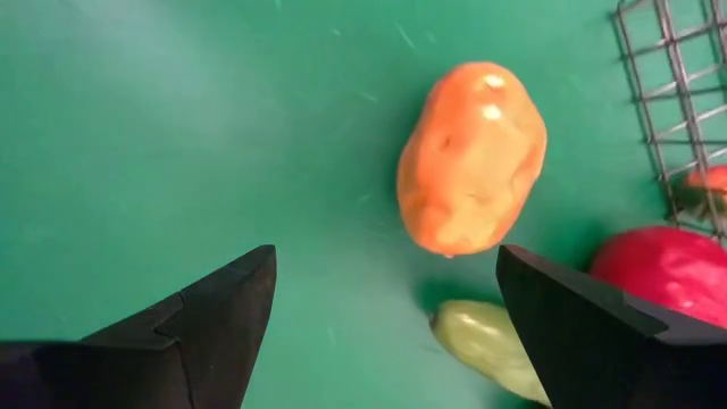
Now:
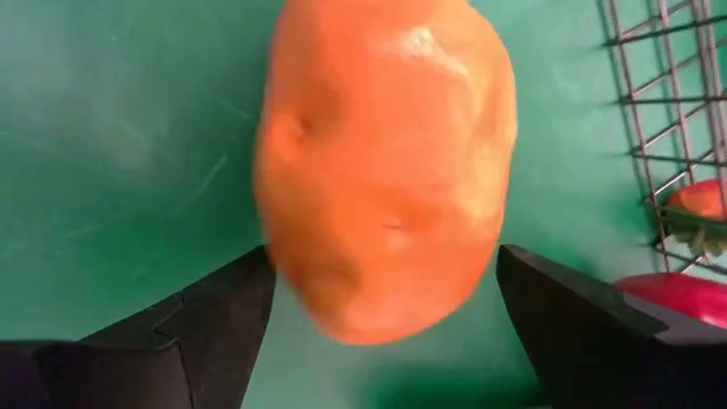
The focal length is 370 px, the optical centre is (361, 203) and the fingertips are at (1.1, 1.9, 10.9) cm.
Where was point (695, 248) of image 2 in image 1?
[701, 217]
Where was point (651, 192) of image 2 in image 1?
[663, 173]
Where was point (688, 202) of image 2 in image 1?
[696, 181]
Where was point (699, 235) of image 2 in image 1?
[702, 206]
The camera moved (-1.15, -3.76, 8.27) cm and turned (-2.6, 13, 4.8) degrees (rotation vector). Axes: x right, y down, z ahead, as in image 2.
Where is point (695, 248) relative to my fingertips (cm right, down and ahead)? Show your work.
Match in image 1: (701, 217)
Lens distortion: small
With the camera's turn undone = (701, 217) rotated by (2.6, -13, -4.8) degrees = (571, 178)
Disparity in x = 571 - 695 = -124 px
Pixels from centre = 571 - 361 = 210 px
Depth = (focal length * move right - pixels from centre * move ahead) / disparity = (370 * (-1.15) - 210 * 8.27) / (-124) = (-425.5 - 1736.7) / (-124) = -2162.2 / (-124) = 17.4 cm
Right of the camera: about 16.0 cm
Down from the camera: about 2.2 cm
From the fingertips = (right, down, depth) - fingertips = (16.0, 2.2, 17.4) - (1.1, 1.9, 10.9) = (14.9, 0.3, 6.5) cm
Would the fingertips close on that exact spot? no
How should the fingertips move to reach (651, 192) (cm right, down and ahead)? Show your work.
Match in image 1: (663, 173)
Lens distortion: small
With the camera's turn undone = (663, 173) rotated by (2.6, -13, -4.8) degrees = (541, 143)
Disparity in x = 541 - 651 = -110 px
Pixels from centre = 541 - 361 = 180 px
Depth = (focal length * move right - pixels from centre * move ahead) / disparity = (370 * (-1.15) - 180 * 8.27) / (-110) = (-425.5 - 1488.6) / (-110) = -1914.1 / (-110) = 17.4 cm
Right of the camera: about 13.9 cm
Down from the camera: about -0.5 cm
From the fingertips = (right, down, depth) - fingertips = (13.9, -0.5, 17.4) - (1.1, 1.9, 10.9) = (12.8, -2.4, 6.5) cm
Would the fingertips close on that exact spot? no
